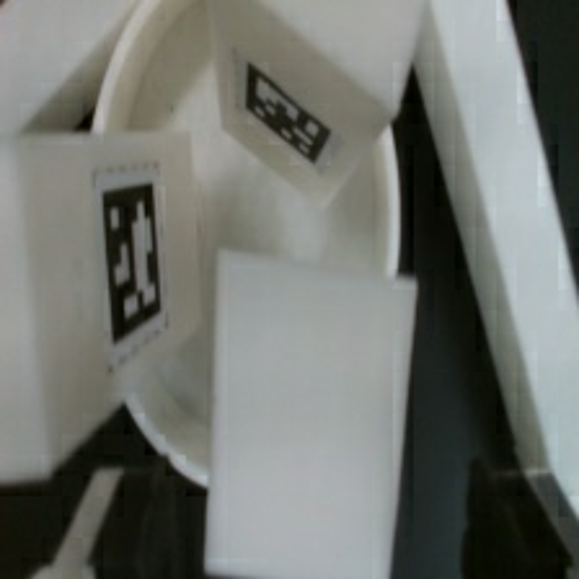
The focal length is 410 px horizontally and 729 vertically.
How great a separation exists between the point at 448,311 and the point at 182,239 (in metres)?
0.11

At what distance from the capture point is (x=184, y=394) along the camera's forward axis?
154 millimetres

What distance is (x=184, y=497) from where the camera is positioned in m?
0.17

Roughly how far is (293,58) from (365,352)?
3.2 cm

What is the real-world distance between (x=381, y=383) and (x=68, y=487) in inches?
5.96

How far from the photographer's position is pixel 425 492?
0.17 metres

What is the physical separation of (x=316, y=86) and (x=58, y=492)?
6.21 inches

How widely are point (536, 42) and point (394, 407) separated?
0.414 ft

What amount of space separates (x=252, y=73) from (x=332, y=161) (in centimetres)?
2.3

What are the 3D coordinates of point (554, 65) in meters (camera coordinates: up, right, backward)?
(0.047, 0.100, -0.156)

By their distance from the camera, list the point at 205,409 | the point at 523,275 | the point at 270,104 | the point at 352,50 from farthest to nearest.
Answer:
the point at 205,409 → the point at 523,275 → the point at 270,104 → the point at 352,50

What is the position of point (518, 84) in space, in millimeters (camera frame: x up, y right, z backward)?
(35, 69, -126)

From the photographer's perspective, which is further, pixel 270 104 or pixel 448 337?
pixel 448 337

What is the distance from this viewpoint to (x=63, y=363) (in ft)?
0.25

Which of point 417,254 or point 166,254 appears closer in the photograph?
point 166,254

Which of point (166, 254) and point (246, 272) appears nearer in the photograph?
point (246, 272)

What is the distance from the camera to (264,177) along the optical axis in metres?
0.15

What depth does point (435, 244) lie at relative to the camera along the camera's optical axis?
0.536 feet

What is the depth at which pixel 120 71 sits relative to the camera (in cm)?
12.5

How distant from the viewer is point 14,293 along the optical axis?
0.07m

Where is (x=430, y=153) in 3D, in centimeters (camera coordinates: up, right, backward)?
(2.9, 5.3, -15.9)

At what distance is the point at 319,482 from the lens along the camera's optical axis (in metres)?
0.08

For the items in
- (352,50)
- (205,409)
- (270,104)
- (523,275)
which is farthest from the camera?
(205,409)
